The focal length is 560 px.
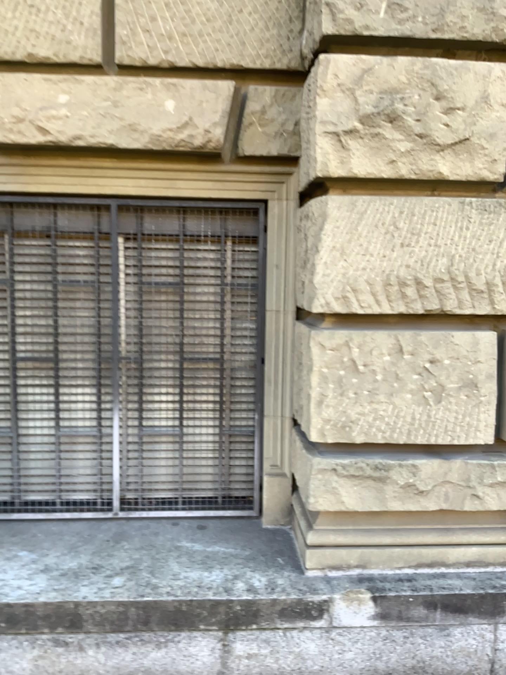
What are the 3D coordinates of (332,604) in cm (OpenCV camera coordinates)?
(31, 105, 216)

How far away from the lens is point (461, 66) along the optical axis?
6.94 feet

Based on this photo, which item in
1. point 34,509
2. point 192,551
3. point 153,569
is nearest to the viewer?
point 153,569

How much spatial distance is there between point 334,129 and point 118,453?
182 cm

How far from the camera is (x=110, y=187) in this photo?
2.52 meters

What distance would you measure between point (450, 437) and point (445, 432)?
3cm

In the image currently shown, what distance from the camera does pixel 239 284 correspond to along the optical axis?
2.72m

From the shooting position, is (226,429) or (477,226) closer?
(477,226)

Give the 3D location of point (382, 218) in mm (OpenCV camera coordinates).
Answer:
(491, -419, 2125)

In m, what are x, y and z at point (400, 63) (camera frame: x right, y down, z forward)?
(0.56, -1.00, 2.11)

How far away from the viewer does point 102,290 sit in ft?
8.85

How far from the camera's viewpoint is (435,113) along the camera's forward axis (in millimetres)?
2107

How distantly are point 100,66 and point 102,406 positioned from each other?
5.07ft

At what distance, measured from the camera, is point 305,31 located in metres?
2.41

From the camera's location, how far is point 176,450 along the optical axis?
283cm

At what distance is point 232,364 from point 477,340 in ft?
3.72

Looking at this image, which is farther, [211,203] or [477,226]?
[211,203]

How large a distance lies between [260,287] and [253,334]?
0.23 m

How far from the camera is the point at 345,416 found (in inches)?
86.2

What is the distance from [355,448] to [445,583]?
63 cm

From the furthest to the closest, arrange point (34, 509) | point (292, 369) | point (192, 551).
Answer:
1. point (34, 509)
2. point (292, 369)
3. point (192, 551)

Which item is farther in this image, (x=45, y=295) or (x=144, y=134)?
(x=45, y=295)

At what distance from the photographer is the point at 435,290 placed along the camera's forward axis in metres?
2.16
